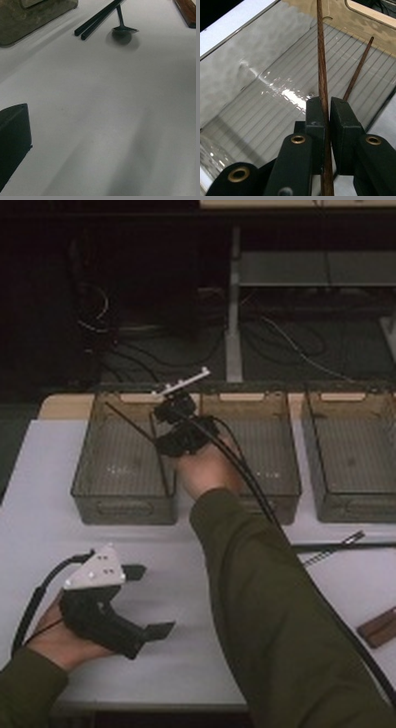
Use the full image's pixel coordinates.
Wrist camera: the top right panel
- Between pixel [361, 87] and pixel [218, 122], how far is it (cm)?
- 17.8 cm
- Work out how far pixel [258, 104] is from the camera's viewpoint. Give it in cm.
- 22.1 cm
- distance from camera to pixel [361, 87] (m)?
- 0.216 m
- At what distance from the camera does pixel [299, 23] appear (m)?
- 0.247 m
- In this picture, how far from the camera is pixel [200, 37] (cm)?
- 29.2 cm
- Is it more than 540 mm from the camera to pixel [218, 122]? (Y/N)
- N
